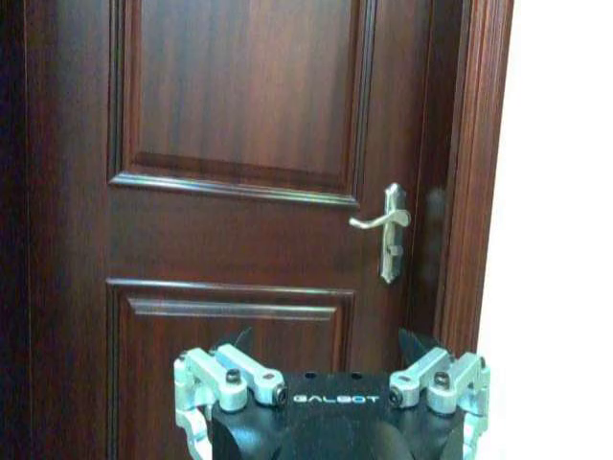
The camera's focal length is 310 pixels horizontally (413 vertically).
How far is the point at (x=80, y=339) from me, looking through this camera (inches)? Round it. Just the number. 21
does the point at (x=65, y=43) sit closer to the lens than the point at (x=518, y=300) does
(Y/N) Y
Say the depth of the point at (x=206, y=137). Measure in inches. Round it. Just the number. 21
what is distance of the point at (x=444, y=311) to the camera
Measure in inches. Round it. Just the number. 21
Let me know the depth of the point at (x=574, y=387). Measure in inches. Round it. Just the number. 23
Tell me how far it is between the point at (x=65, y=43) and the point at (x=206, y=137). Measure in inches. Round it. Just the number. 9
Quick one: depth of the point at (x=60, y=350) (inches)? Round it. Just the number. 21
